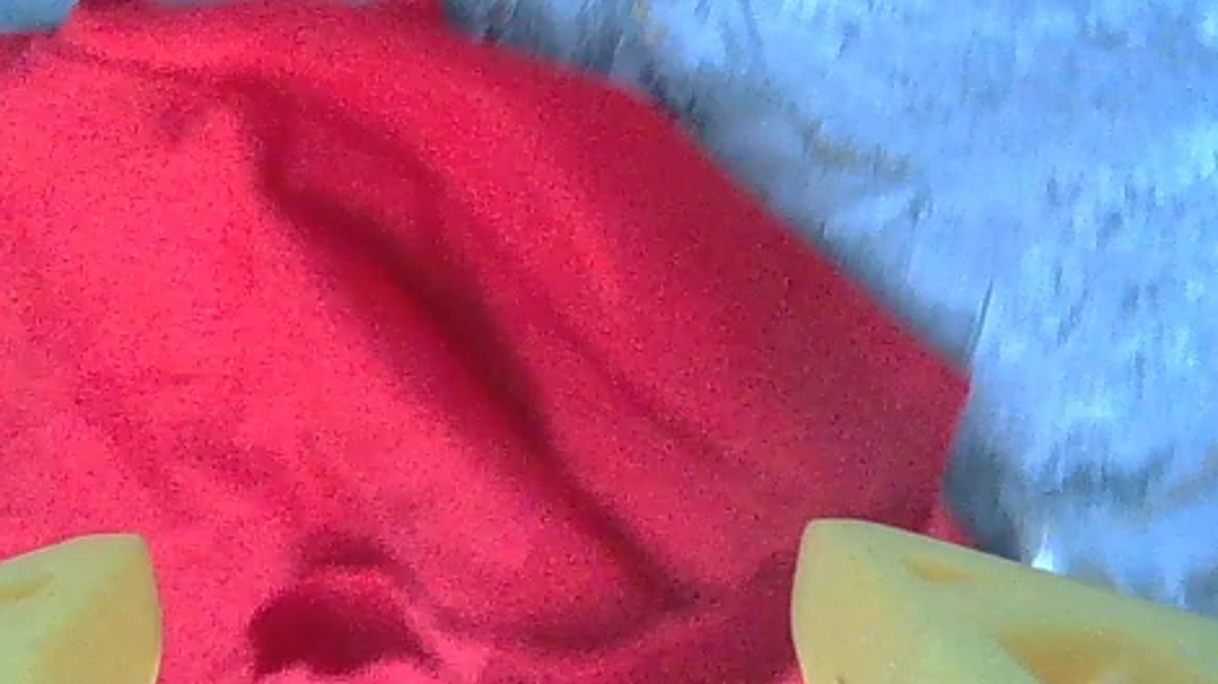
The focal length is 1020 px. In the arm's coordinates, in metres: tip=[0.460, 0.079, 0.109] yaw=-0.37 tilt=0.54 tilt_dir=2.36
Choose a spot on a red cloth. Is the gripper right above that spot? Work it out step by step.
Red cloth: at (470, 405)
Spot straight below the gripper: (694, 328)
Gap right in the image ≈ -0.035 m
Gap up in the image ≈ -0.017 m
Image right, in the arm's axes = (cos(yaw), sin(yaw)) = (cos(-0.37), sin(-0.37)) = (0.932, -0.362)
Image up, in the arm's axes = (-sin(yaw), cos(yaw)) = (0.362, 0.932)
Move = gap right × image right + gap up × image up = -0.035 × (0.932, -0.362) + (-0.017) × (0.362, 0.932) = (-0.039, -0.003) m
New position = tip + move = (0.460, 0.079) + (-0.039, -0.003) = (0.421, 0.076) m
Distance to move = √((-0.039)² + (-0.003)²) = 0.039 m
Lined up (within 0.02 m)? 0.039 ≥ 0.02, so no
